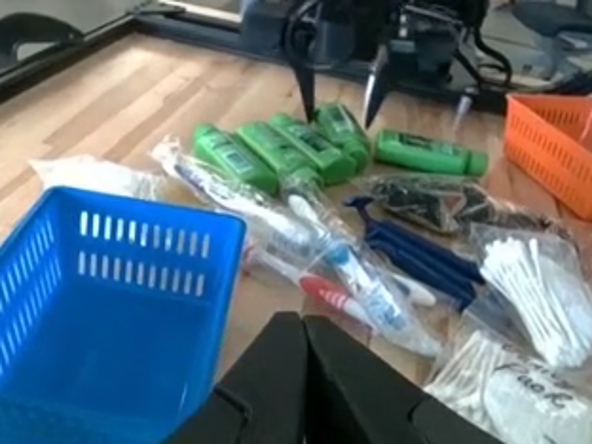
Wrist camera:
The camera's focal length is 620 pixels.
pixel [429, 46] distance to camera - 72.0 cm
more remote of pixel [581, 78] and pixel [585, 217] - pixel [581, 78]
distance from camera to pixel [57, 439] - 22.4 cm
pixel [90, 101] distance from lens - 59.5 cm
